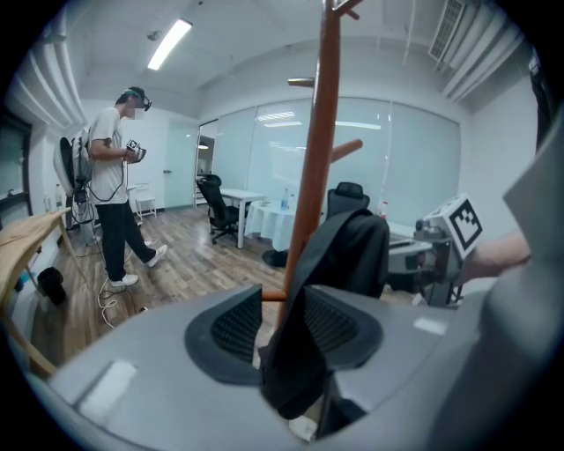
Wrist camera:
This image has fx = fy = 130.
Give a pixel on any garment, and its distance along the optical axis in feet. (353, 251), 0.3 ft
